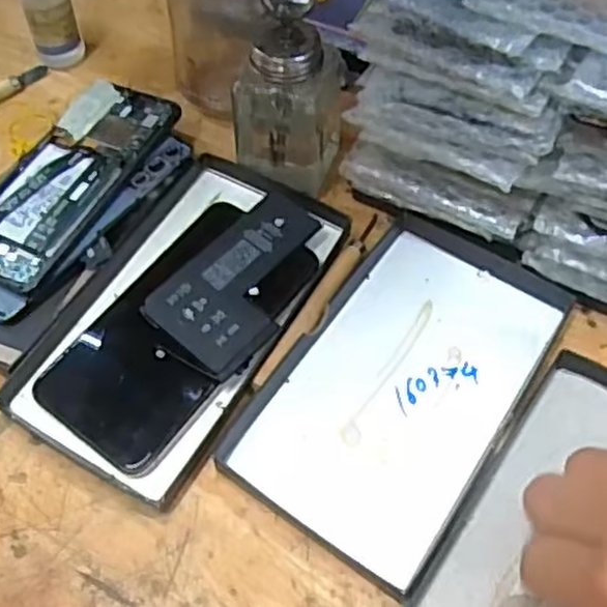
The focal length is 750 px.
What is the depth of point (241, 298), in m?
0.404
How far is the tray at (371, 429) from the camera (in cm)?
37.0
